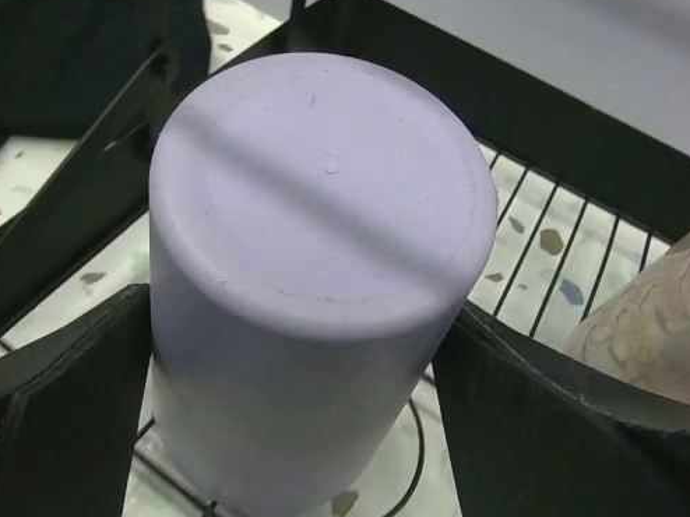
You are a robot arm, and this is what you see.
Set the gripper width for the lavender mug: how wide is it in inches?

Just about 2.4 in.

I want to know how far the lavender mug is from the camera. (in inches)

Around 3.5 in.

